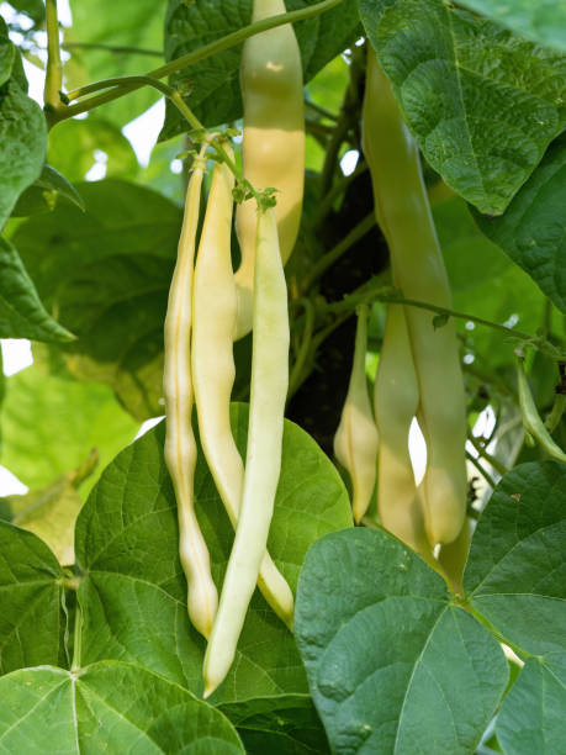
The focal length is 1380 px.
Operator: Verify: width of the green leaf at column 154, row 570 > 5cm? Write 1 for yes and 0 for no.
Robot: 1
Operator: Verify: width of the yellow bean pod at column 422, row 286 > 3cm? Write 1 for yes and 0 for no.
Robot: 0
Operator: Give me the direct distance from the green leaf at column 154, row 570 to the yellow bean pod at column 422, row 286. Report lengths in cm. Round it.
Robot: 14cm or so.
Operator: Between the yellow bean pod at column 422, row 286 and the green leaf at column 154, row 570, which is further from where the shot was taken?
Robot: The yellow bean pod is more distant.
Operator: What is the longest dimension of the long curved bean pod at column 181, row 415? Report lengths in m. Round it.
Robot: That's around 0.14m.
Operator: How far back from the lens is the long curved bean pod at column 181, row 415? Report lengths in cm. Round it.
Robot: About 39cm.
